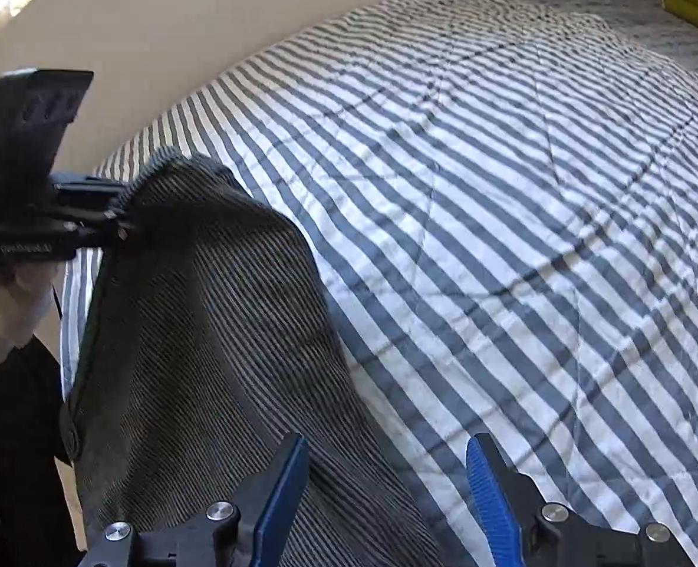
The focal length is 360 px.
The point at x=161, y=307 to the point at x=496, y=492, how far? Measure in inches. 7.3 inches
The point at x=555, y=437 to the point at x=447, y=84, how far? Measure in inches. 13.7 inches
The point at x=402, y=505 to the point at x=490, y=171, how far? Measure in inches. 9.1 inches
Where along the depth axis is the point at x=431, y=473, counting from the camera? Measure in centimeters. 16.2 centimeters
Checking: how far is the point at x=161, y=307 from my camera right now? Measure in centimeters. 19.0 centimeters
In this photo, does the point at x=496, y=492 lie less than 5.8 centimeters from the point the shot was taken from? no
